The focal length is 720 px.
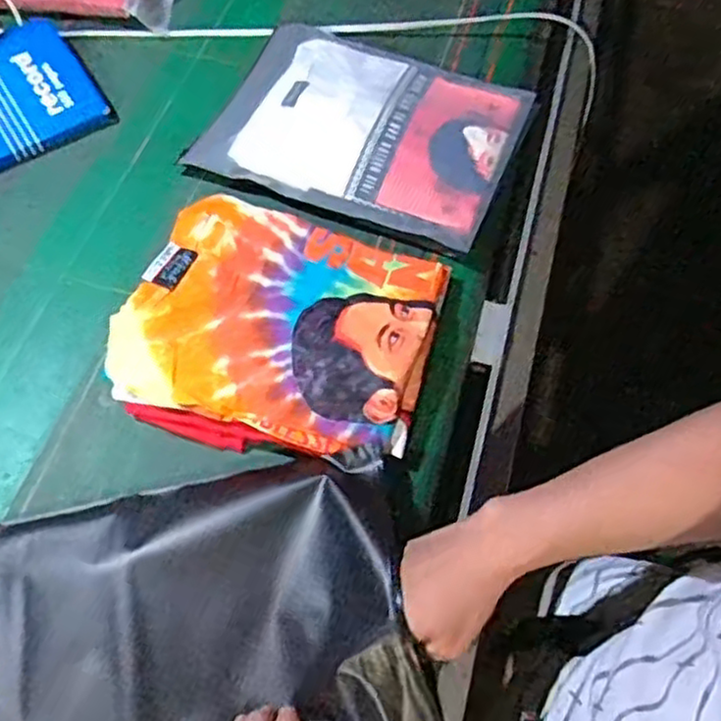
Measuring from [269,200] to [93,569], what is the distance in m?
0.407

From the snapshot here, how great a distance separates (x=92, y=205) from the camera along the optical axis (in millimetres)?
803

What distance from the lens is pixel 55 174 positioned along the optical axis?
2.658 feet

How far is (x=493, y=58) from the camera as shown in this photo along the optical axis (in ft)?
3.145

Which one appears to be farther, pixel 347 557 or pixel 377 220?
pixel 377 220

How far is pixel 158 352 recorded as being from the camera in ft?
2.139

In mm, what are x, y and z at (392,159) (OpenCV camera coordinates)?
(36, -221, 782)

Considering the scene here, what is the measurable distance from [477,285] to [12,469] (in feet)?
1.547

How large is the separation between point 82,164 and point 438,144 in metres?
0.404

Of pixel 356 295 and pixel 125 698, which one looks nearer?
pixel 125 698

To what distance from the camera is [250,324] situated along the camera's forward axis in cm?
66.6

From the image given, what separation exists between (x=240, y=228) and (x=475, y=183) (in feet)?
0.841

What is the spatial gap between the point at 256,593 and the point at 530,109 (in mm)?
606

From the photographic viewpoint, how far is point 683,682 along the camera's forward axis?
0.420 metres

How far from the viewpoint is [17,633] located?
22.61 inches

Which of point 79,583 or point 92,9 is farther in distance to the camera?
point 92,9

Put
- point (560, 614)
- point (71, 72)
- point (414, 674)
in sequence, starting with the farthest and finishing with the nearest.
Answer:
point (71, 72) > point (560, 614) > point (414, 674)

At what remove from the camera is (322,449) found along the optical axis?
63.6 centimetres

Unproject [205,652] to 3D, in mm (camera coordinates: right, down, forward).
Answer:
(-116, 219, 563)

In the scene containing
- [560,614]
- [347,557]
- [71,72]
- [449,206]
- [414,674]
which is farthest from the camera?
[71,72]

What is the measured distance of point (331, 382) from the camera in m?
0.650

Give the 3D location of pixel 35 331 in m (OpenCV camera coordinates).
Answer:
(-0.315, -0.030, 0.714)

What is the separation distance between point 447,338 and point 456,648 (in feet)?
0.989
